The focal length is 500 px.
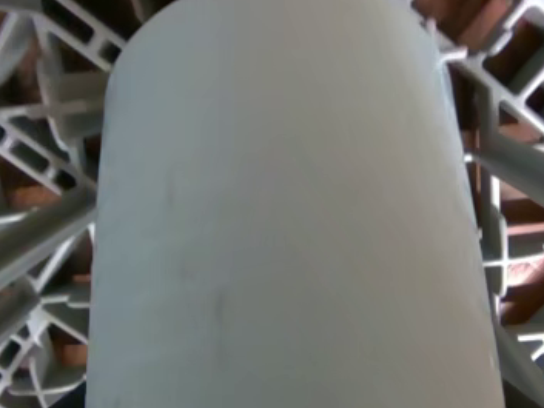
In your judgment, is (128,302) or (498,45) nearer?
(128,302)

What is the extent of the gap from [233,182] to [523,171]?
0.338 ft

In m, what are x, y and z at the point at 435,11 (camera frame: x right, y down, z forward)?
(0.058, -0.068, 0.177)

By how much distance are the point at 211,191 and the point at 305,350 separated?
2.4 centimetres

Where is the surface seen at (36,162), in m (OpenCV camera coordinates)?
(-0.088, -0.015, 0.188)

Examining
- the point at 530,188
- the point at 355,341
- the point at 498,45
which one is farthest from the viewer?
the point at 498,45

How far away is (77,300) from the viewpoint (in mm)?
198

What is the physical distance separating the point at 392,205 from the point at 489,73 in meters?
0.134

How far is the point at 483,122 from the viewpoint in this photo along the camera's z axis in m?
0.175

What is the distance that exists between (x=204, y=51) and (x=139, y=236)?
0.030 meters

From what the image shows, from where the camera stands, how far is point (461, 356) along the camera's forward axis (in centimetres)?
6.8

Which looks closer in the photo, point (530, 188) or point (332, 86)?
point (332, 86)

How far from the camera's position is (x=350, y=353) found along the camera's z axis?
0.060 m

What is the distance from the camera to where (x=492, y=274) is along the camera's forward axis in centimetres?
17.9

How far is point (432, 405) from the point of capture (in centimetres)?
6.2

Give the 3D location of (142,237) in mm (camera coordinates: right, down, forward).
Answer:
(-18, 5, 72)

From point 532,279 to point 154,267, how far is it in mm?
180

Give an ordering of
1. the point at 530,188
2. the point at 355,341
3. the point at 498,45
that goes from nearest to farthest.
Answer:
the point at 355,341 < the point at 530,188 < the point at 498,45

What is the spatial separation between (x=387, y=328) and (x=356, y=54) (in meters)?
0.041

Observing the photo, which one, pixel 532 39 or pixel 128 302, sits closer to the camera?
pixel 128 302

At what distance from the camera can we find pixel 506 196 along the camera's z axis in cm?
19.1

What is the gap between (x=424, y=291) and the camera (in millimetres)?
67

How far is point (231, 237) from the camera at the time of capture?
65mm
